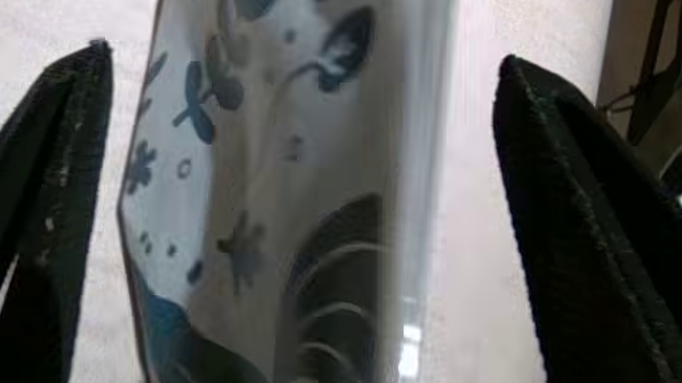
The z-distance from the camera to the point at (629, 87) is 59 centimetres.
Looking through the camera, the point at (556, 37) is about 28 centimetres away.
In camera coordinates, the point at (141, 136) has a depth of 19 centimetres.
